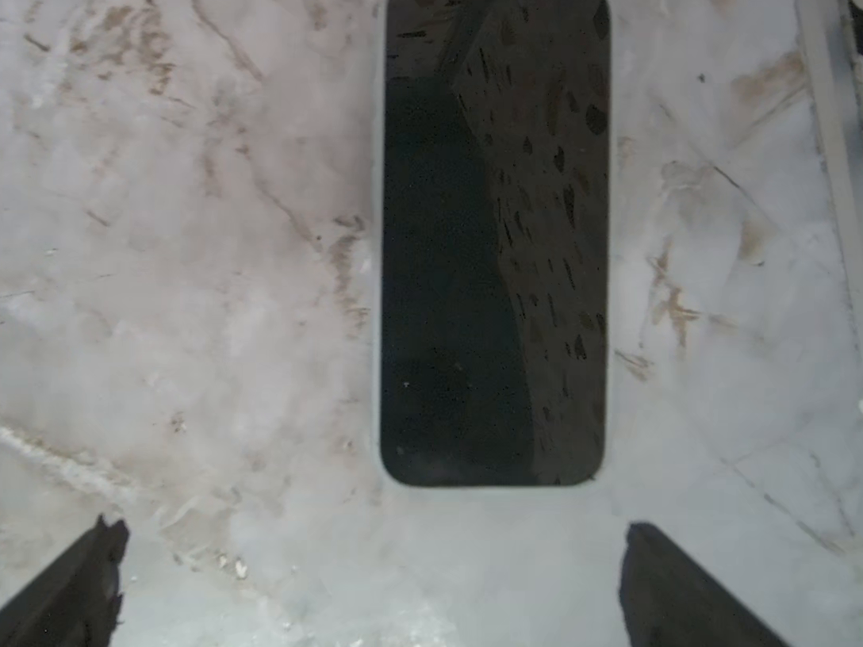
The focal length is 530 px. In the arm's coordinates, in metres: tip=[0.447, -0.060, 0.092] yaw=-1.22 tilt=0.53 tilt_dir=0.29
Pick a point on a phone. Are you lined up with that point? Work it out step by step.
Phone: at (495, 227)
Going straight down, the gripper lands at: (357, 434)
Gap right in the image ≈ 0.042 m
Gap up in the image ≈ 0.061 m
Image right, in the arm's axes = (cos(yaw), sin(yaw)) = (cos(-1.22), sin(-1.22)) = (0.344, -0.939)
Image up, in the arm's axes = (-sin(yaw), cos(yaw)) = (0.939, 0.344)
Move = gap right × image right + gap up × image up = 0.042 × (0.344, -0.939) + 0.061 × (0.939, 0.344) = (0.072, -0.018) m
Goal = tip + move = (0.447, -0.060) + (0.072, -0.018) = (0.519, -0.078) m
Length of the move = √(0.072² + (-0.018)²) = 0.074 m
Lined up (within 0.02 m)? 0.074 ≥ 0.02, so no
